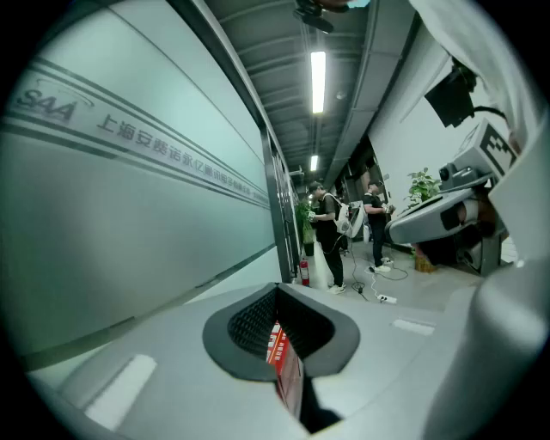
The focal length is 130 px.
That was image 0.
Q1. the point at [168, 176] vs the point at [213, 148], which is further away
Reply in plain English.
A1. The point at [213, 148] is deeper.

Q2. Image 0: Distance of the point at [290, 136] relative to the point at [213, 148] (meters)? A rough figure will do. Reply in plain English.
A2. Roughly 3.3 m.

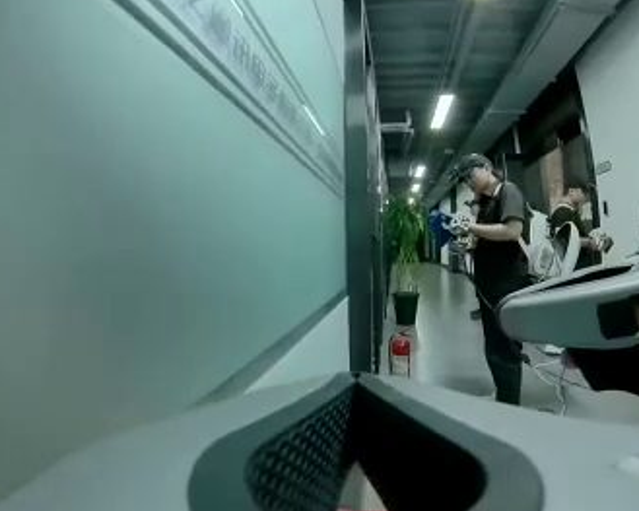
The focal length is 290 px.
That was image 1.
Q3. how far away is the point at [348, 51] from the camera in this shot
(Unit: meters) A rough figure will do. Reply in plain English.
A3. Around 1.4 m.

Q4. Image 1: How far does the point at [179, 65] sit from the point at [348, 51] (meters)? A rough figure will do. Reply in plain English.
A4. Around 1.5 m, point to point.

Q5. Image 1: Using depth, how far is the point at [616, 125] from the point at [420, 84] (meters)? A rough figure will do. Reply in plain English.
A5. Somewhere around 2.8 m.

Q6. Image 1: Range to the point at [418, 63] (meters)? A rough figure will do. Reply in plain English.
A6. Maybe 3.3 m.

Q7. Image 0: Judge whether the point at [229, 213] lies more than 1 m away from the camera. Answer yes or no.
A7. No.

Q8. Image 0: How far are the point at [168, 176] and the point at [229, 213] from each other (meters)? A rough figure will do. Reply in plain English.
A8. Estimated: 0.4 m.

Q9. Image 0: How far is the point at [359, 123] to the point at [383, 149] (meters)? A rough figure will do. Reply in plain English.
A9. Close to 1.0 m.

